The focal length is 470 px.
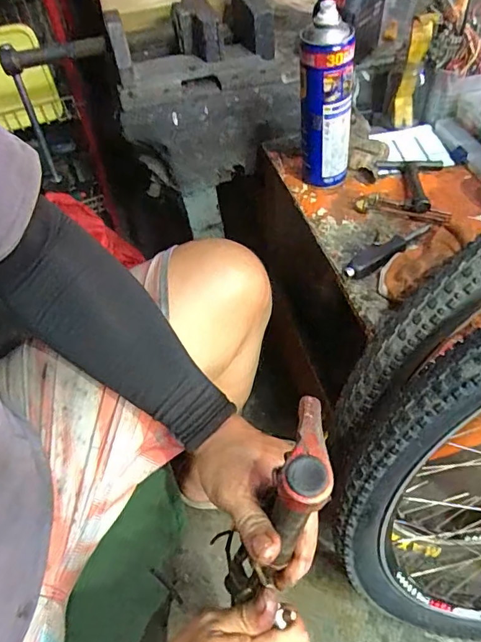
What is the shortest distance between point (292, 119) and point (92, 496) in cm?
64.6

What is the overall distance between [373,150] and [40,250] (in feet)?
1.723

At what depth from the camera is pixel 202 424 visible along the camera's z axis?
0.415 m

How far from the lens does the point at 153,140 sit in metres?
0.744

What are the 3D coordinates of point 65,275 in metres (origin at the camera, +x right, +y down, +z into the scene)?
(-0.151, -0.040, 0.404)

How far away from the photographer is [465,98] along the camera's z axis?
0.701 m

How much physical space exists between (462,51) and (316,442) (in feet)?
2.119

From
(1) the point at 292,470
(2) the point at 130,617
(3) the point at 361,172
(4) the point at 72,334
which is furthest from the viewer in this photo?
(3) the point at 361,172

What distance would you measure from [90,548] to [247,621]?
0.198 m

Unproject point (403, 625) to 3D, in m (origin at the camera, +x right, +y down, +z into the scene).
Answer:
(0.257, 0.481, 0.743)

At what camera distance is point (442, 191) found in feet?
2.158

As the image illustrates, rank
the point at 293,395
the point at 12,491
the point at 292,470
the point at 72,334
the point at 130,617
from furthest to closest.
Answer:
the point at 293,395, the point at 130,617, the point at 72,334, the point at 12,491, the point at 292,470

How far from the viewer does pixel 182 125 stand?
0.739 meters

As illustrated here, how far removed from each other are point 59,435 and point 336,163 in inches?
19.24

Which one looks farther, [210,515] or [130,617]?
[210,515]

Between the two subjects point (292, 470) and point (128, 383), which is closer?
point (292, 470)

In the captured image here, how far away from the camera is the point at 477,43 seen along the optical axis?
663mm

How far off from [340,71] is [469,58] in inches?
10.17

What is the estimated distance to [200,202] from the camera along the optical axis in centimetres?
84.6

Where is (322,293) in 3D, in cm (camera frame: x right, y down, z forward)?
(16.3, -5.6, 92.9)

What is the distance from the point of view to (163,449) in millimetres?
521

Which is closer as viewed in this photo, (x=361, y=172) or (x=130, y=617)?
(x=130, y=617)

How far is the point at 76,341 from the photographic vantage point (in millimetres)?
408
